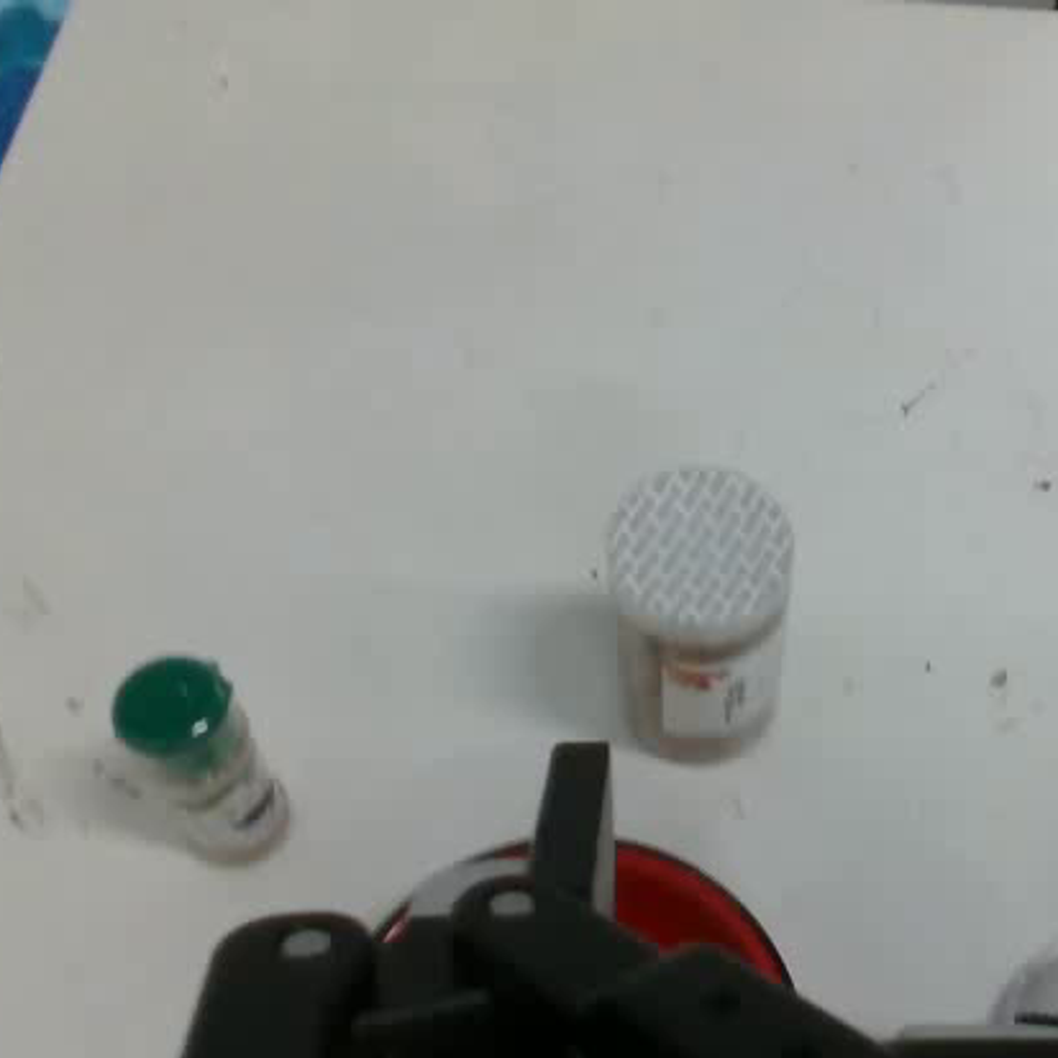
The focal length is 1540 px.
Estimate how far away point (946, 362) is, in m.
0.714
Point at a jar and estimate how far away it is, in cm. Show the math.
Location: (703, 544)
Edges: (618, 613), (785, 613)
Apparent size = 785 - 618 = 167 px
Actual size ~ 5.7 cm
Depth = focal length * actual size / apparent size = 1540 * 5.7 / 167 = 52.6 cm
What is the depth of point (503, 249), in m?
0.745
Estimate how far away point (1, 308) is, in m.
0.725
